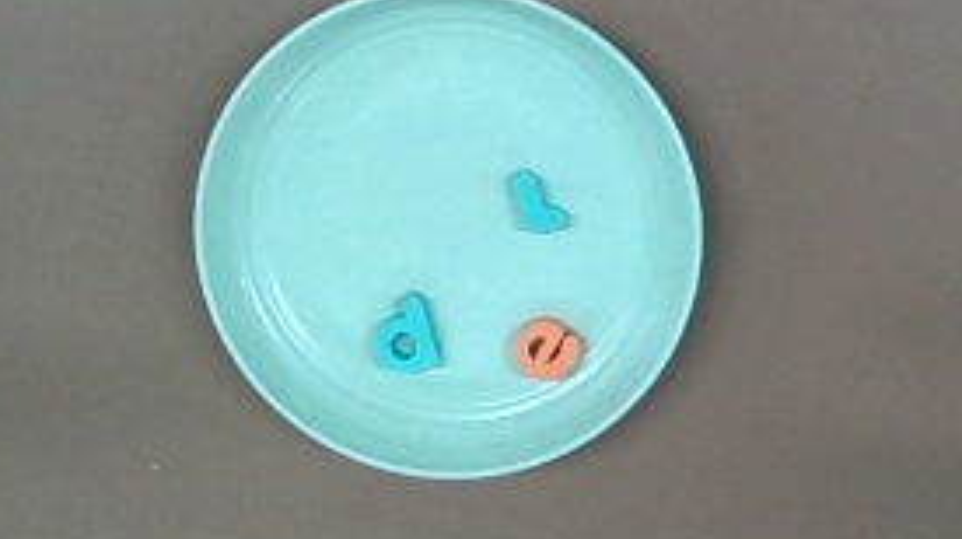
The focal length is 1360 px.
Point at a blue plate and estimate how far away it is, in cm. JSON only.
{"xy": [446, 176], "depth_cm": 54.4}
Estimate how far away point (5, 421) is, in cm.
57.0
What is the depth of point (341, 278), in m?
0.550
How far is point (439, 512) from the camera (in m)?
0.574
